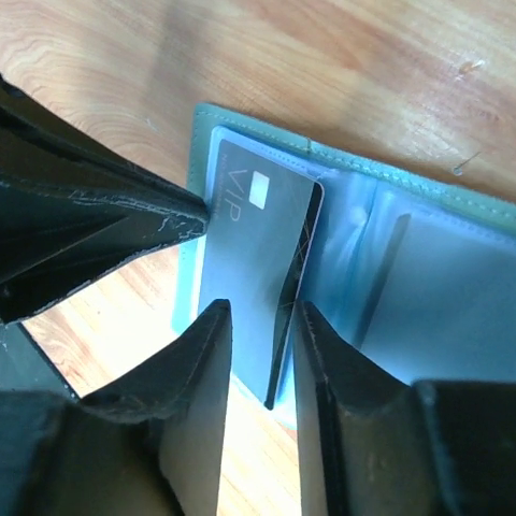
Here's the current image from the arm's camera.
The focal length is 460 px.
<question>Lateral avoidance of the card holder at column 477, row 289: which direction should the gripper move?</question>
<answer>left</answer>
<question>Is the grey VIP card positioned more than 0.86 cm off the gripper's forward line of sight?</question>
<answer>Yep</answer>
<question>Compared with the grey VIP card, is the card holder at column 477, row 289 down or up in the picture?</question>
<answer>down</answer>
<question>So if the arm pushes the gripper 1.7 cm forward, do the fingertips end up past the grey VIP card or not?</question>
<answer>Nope</answer>
